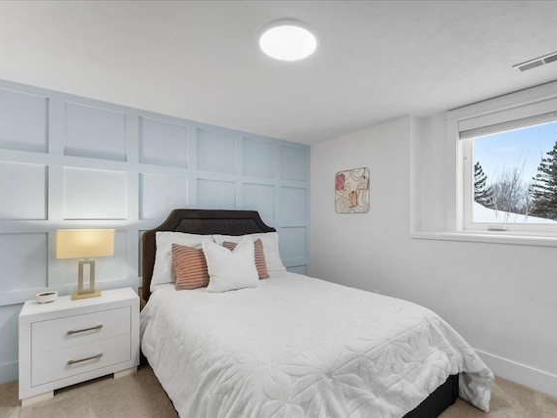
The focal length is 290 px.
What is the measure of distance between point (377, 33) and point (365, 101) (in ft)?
3.20

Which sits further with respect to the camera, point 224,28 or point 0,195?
point 0,195

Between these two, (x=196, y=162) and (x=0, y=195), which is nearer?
(x=0, y=195)

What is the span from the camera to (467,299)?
7.93 ft

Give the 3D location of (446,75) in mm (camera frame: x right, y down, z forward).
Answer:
(1226, -968, 2064)

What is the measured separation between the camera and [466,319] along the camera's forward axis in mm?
2422

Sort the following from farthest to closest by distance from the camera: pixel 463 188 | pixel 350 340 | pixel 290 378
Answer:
pixel 463 188 → pixel 350 340 → pixel 290 378

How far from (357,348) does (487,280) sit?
5.29 ft

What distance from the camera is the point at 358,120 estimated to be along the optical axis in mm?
3064

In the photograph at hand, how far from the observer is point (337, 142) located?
12.1ft

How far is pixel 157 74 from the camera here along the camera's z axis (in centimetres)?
212

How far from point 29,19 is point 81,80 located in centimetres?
70

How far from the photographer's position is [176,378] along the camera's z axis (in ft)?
5.47

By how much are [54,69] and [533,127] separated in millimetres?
3701

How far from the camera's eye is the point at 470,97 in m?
2.42

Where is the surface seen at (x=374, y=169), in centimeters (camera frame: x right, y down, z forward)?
(108, -44, 322)

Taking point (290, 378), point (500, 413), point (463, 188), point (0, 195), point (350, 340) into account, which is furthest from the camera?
point (463, 188)

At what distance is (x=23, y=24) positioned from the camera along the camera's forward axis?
1.60 m

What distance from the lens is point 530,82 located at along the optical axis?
213cm

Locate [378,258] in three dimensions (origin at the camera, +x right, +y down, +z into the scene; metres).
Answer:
(1.10, 0.55, 3.14)

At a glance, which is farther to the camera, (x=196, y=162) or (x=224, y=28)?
(x=196, y=162)

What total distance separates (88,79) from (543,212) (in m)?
3.69

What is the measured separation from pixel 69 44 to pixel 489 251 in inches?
130
